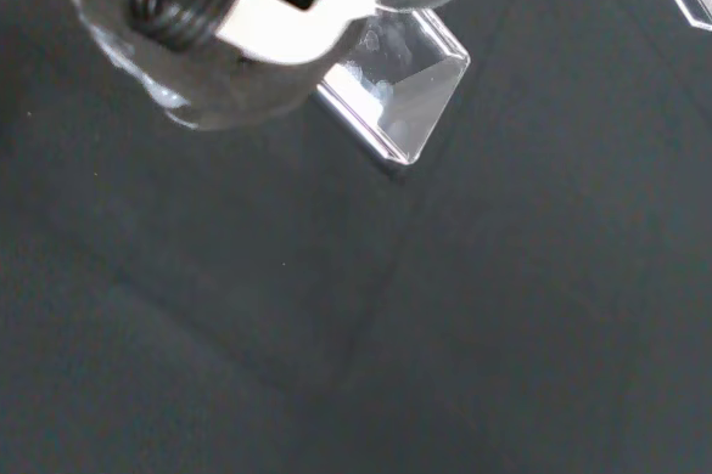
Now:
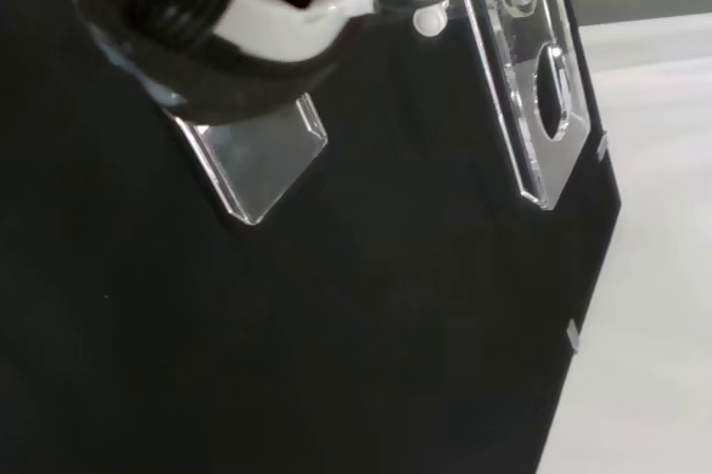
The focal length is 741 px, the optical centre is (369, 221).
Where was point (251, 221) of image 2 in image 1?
[409, 160]
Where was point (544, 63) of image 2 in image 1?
out of view
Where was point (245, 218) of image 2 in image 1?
[402, 158]
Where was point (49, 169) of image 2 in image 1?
[198, 156]
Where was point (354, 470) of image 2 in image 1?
[599, 398]
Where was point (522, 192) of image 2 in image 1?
[693, 24]
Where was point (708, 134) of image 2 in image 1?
out of view
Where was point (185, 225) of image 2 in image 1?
[344, 181]
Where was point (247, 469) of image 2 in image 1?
[478, 412]
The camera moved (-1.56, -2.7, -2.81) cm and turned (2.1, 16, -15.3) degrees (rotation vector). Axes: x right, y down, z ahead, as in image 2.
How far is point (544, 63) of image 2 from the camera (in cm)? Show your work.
Match in image 1: out of view, so can't triangulate
Depth ≈ 34.8 cm
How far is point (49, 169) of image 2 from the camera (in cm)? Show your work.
Match in image 1: (198, 156)
Lens distortion: small
Corrected for the turn = (198, 156) rotated by (-2.1, -16, 15.3) degrees = (-14, 101)
Parallax in y = 101 - 169 = -68 px
Pixels from centre = 101 - 221 = -120 px
Depth = (focal length × move down - pixels from centre × move ahead) / parallax = (741 × (-2.7) - (-120) × (-2.81)) / (-68) = (-2000.7 - 337.2) / (-68) = -2337.9 / (-68) = 34.4 cm
